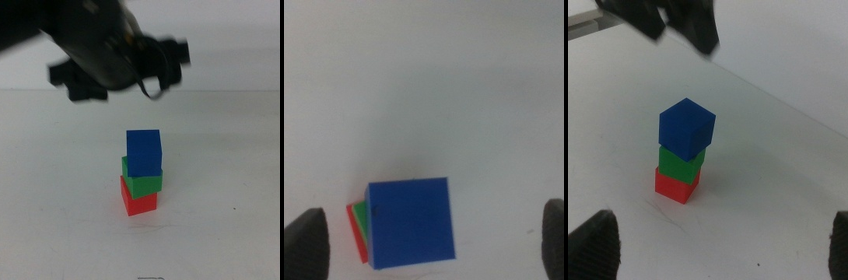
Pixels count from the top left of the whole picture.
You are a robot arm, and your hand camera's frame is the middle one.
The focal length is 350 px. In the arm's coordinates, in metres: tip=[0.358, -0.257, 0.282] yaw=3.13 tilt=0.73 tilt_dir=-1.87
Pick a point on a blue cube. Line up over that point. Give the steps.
Blue cube: at (411, 221)
Where the gripper would land: (399, 239)
Offset right in the image ≈ 0.008 m
Offset up in the image ≈ 0.010 m
Image right, in the arm's axes = (cos(yaw), sin(yaw)) = (cos(3.13), sin(3.13)) = (-1.000, 0.012)
Image up, in the arm's axes = (-sin(yaw), cos(yaw)) = (-0.012, -1.000)
Move = offset right × image right + offset up × image up = 0.008 × (-1.000, 0.012) + 0.010 × (-0.012, -1.000) = (-0.008, -0.010) m
Target = tip + move = (0.358, -0.257) + (-0.008, -0.010) = (0.350, -0.267) m
Length of the move = √((-0.008)² + (-0.010)²) = 0.013 m
Lined up to begin with (within 0.02 m)? 0.013 < 0.02, so yes
